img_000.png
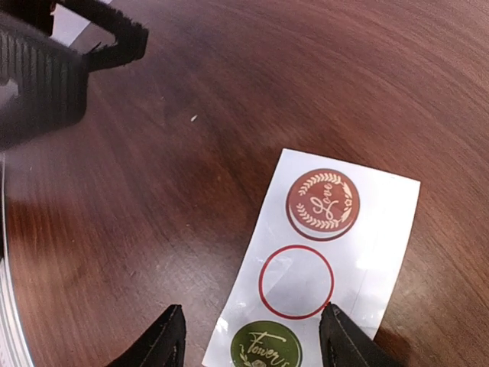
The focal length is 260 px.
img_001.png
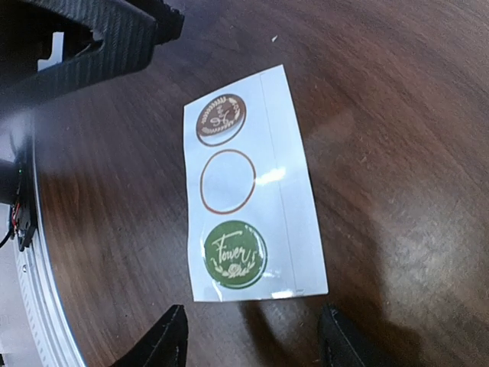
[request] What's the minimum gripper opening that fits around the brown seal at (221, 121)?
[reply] 0.032 metres.
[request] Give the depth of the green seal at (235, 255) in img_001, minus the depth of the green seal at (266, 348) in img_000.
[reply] 0.021 metres.
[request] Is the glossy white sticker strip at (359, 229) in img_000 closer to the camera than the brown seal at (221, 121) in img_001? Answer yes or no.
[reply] Yes.
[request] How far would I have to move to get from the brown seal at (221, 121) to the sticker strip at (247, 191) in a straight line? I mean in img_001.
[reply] 0.044 metres.
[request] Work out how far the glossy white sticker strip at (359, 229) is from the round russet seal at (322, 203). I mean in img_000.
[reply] 0.020 metres.
